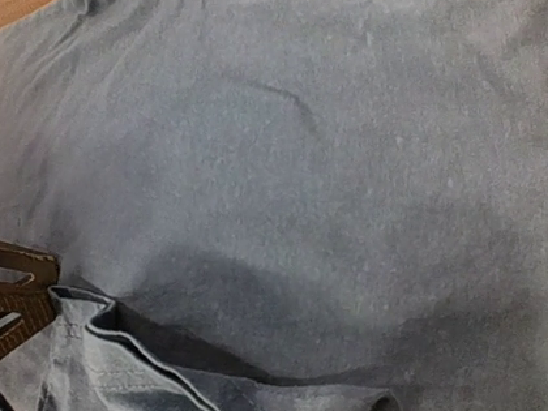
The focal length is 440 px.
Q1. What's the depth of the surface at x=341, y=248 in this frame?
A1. 137 mm

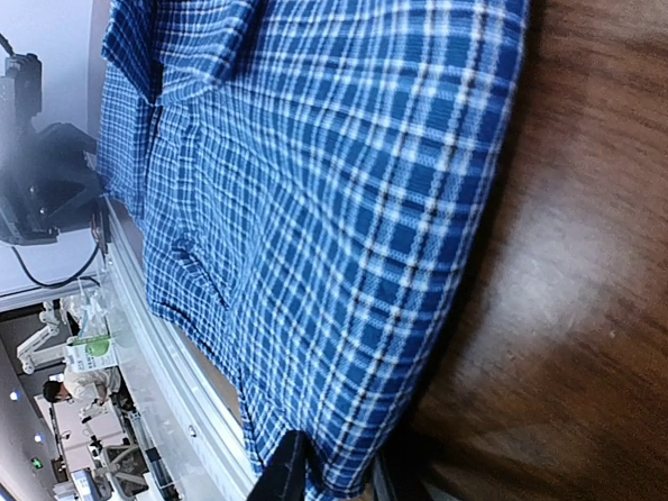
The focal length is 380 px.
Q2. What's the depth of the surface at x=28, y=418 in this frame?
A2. 3176 mm

